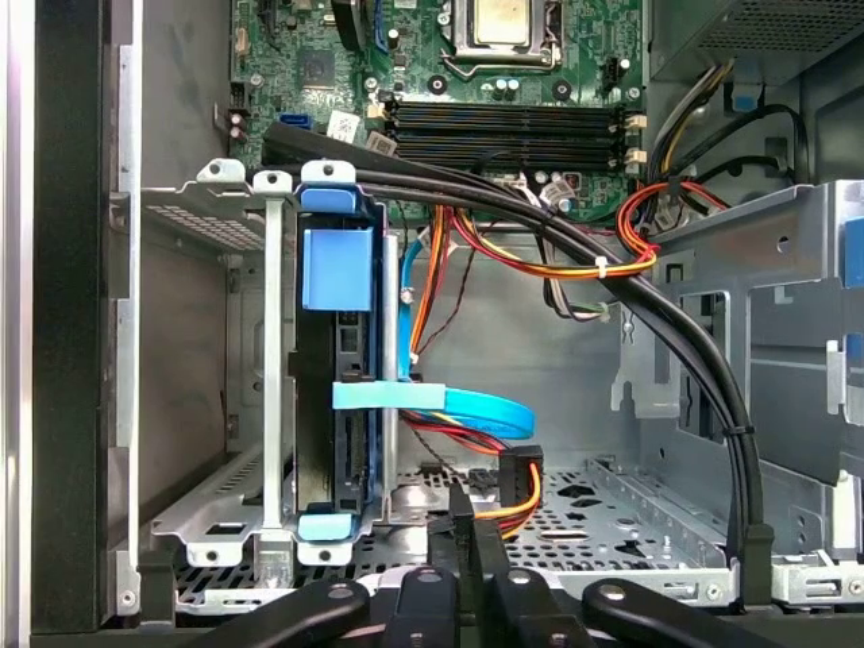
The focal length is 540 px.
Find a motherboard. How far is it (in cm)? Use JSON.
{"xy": [490, 87], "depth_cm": 31.7}
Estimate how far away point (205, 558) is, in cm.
16.8
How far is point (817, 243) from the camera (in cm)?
18.5
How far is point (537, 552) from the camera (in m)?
0.207
